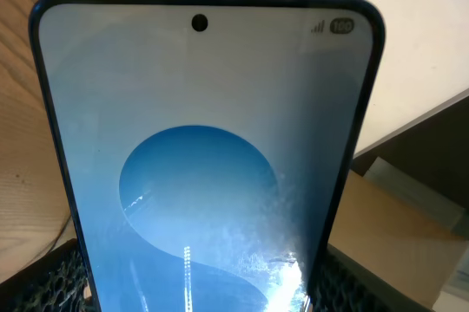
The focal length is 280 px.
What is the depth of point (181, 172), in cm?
7.8
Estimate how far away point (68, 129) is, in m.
0.073
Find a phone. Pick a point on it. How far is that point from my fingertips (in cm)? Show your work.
Where the fingertips would meet: pixel (199, 256), depth: about 9.5 cm
Phone: pixel (206, 91), depth: about 6.8 cm
Ahead = object depth - fingertip depth = 6.8 - 9.5 = -2.7 cm
Right of the fingertips: about 0.2 cm
Down from the fingertips: about -4.9 cm
Straight-line distance = sqrt(ahead^2 + right^2 + down^2) = sqrt((-2.7)^2 + 0.2^2 + (-4.9)^2) = 5.6 cm
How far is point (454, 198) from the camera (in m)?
0.814
